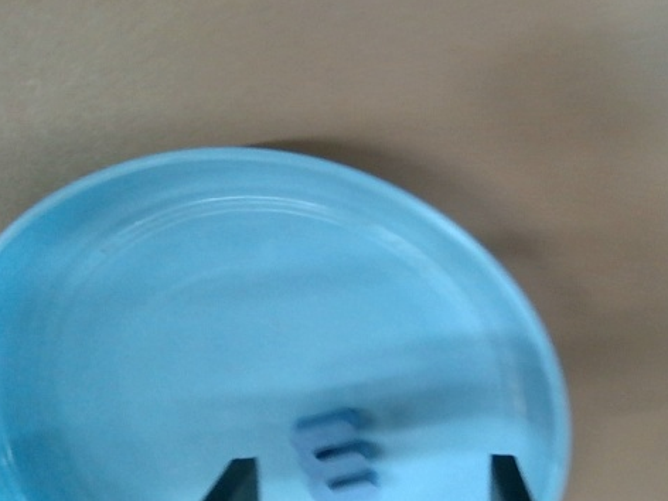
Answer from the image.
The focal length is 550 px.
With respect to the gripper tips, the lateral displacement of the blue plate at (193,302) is 6.0 cm to the left.
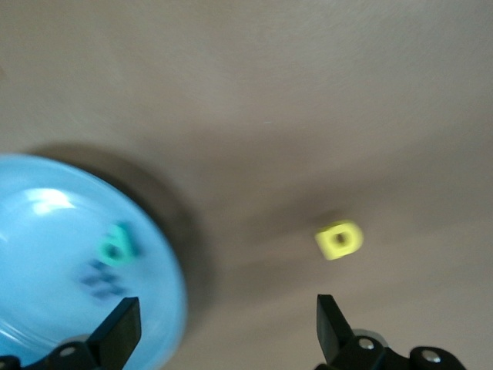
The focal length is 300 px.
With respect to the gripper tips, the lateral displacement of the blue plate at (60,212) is 12.9 cm to the left.
